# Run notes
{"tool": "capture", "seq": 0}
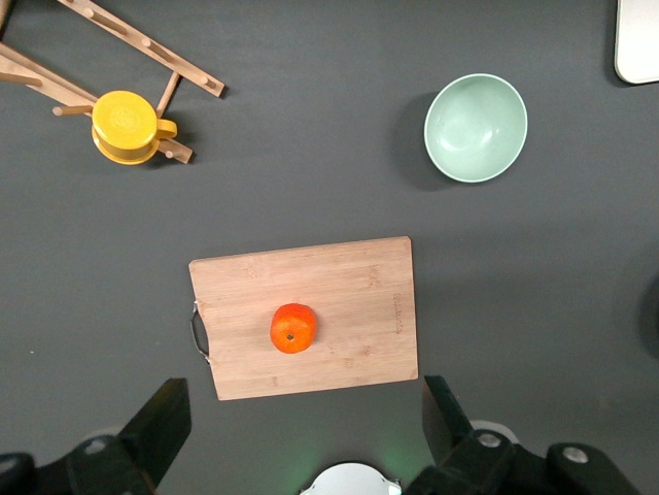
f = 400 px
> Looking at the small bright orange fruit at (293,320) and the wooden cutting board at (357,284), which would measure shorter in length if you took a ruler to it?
the small bright orange fruit
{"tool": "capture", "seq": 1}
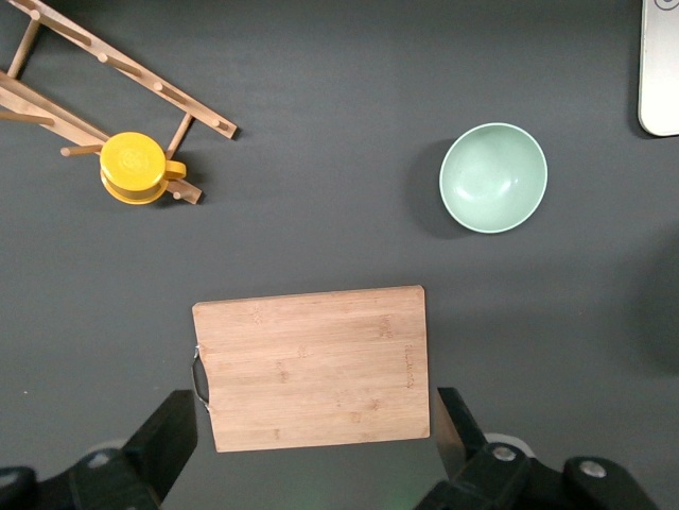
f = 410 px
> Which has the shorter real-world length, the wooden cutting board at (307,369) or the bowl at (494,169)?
the bowl
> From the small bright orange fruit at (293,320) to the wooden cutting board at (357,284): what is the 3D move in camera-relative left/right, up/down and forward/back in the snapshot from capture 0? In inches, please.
3.7 inches to the right, then 1.9 inches up, then 1.6 inches forward
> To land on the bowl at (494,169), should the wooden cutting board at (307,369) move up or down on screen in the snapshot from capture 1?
up
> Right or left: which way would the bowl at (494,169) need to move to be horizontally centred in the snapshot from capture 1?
left
